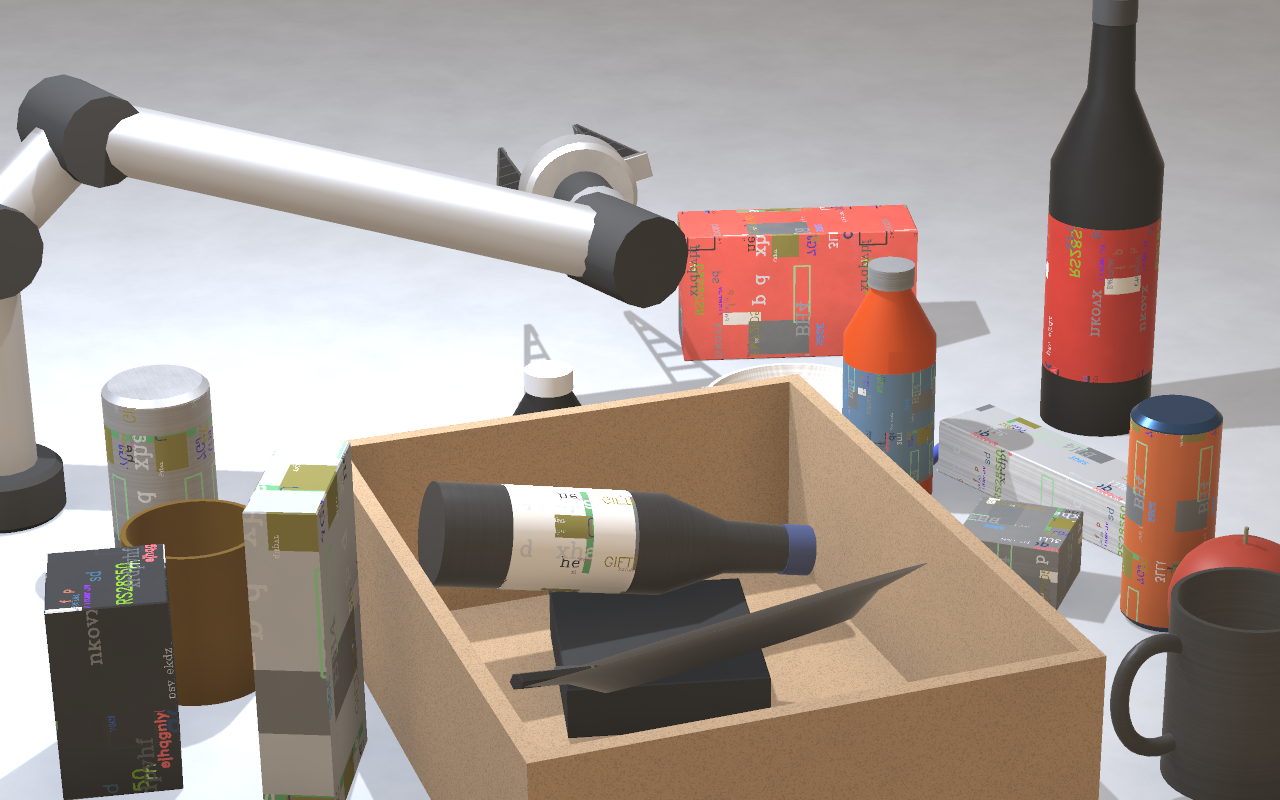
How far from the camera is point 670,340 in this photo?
7.051 feet

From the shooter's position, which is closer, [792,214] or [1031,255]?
[792,214]

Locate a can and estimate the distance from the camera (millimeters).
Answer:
(157, 439), 1739 millimeters

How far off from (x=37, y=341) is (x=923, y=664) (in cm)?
84.9

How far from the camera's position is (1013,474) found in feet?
6.092

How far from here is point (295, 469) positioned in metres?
1.485

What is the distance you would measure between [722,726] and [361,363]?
820mm

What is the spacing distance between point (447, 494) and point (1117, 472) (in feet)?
1.516

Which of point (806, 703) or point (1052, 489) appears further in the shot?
point (1052, 489)

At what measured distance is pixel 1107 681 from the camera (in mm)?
1642

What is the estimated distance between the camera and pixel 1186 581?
152.7cm

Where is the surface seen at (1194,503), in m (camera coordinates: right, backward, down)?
(0.322, -1.662, 0.060)

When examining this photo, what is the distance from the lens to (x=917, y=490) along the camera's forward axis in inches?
63.00

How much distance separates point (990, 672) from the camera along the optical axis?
4.592 feet

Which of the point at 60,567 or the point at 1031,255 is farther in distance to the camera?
the point at 1031,255

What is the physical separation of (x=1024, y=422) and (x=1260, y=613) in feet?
1.235

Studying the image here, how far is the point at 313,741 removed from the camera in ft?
4.871

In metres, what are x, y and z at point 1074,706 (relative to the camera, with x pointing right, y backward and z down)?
(0.215, -1.419, 0.152)
